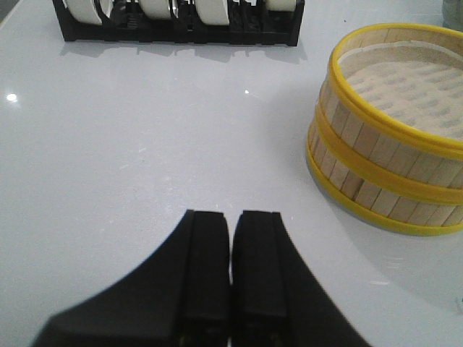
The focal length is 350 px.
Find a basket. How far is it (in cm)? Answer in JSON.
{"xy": [385, 139], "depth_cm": 31.3}
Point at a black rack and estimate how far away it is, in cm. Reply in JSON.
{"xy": [255, 24], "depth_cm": 63.2}
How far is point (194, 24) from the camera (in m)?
0.61
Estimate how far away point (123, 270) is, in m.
0.33
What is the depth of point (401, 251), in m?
0.36
